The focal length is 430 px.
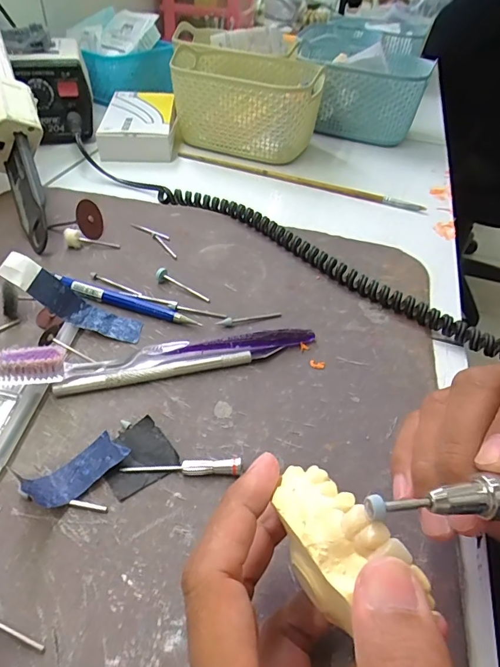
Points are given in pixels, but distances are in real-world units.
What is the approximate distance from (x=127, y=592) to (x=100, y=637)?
0.017 metres

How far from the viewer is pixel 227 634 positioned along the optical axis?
0.369ft

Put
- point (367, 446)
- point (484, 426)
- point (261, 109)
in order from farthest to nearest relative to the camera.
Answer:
point (261, 109) > point (367, 446) > point (484, 426)

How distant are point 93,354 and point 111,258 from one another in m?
0.104

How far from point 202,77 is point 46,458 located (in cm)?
40.3

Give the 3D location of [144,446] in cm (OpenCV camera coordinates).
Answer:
(-5.4, 5.8, 22.4)

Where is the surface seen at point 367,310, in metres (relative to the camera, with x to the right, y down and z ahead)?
(0.087, -0.017, 0.320)

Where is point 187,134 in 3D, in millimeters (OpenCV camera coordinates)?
(-74, -234, 512)

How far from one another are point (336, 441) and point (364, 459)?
0.056 feet

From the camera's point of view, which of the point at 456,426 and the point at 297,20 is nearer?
the point at 456,426

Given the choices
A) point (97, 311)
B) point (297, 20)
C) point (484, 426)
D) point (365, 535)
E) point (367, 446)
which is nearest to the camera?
point (365, 535)

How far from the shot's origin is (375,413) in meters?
0.252

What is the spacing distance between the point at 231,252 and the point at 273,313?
0.081 meters

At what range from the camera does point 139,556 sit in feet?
0.618

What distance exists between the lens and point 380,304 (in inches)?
12.66

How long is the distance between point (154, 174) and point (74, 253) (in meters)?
0.187

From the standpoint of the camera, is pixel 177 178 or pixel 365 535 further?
pixel 177 178

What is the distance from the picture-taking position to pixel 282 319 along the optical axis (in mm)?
305

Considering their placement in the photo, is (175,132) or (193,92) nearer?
(193,92)

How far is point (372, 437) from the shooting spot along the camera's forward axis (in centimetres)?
23.9

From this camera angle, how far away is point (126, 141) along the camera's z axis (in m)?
0.465

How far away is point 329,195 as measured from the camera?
46.2cm

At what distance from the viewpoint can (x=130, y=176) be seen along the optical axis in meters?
0.491
